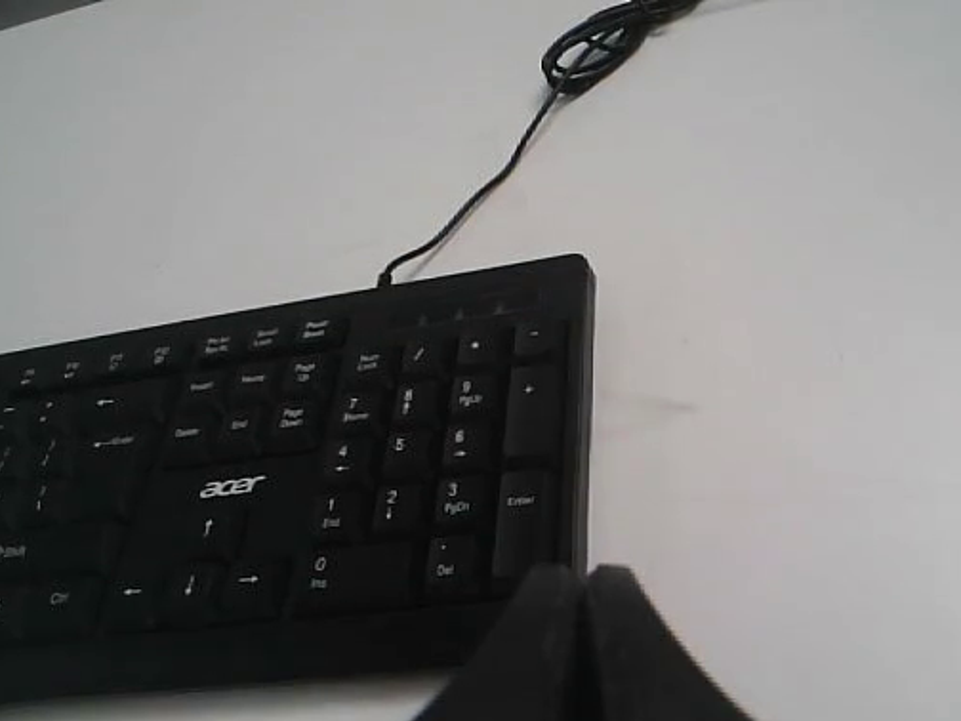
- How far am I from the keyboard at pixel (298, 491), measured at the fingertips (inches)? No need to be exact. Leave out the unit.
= 7
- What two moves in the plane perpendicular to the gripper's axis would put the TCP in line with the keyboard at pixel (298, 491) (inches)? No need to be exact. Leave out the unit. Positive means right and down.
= (-3, 2)
